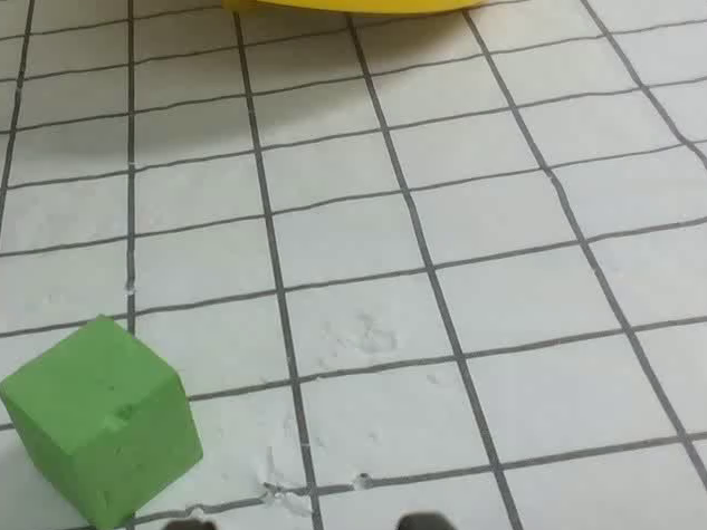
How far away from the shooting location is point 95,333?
255mm

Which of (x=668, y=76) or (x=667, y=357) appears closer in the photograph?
(x=667, y=357)

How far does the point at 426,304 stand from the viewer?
1.010 ft

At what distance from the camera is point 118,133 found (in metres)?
0.39

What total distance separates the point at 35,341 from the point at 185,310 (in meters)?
0.05

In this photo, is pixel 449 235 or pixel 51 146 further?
pixel 51 146

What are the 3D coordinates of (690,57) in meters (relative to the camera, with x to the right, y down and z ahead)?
(0.125, -0.077, 0.398)

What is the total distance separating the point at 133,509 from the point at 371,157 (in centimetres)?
16.4

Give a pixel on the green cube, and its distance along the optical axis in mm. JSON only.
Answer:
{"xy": [99, 423], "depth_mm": 233}

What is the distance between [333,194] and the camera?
35.3 cm

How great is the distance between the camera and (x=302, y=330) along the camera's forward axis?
0.30m

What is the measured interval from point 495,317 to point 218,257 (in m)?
0.09

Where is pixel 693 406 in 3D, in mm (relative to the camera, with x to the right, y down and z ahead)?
(88, 37, 272)

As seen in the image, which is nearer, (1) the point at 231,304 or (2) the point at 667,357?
(2) the point at 667,357

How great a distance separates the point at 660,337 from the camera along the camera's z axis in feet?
0.95

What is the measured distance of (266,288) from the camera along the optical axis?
1.045 ft

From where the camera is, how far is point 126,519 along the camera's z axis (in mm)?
254

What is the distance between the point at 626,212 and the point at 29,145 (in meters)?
0.22
